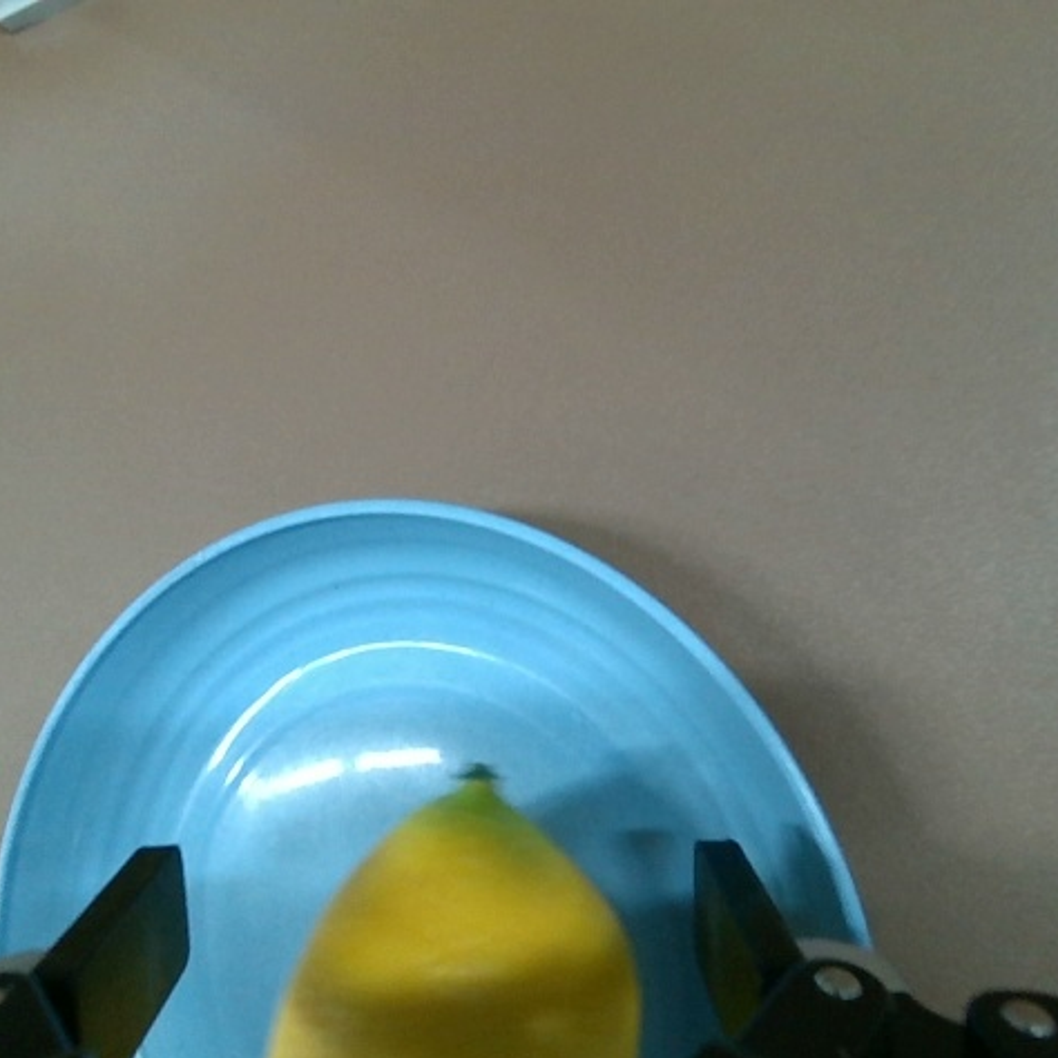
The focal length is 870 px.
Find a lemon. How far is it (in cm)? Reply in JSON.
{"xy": [463, 963], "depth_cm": 13.8}
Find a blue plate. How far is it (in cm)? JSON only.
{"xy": [385, 581], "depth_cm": 18.6}
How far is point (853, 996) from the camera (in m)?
0.100
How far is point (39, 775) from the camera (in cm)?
19.5
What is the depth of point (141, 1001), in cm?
13.0
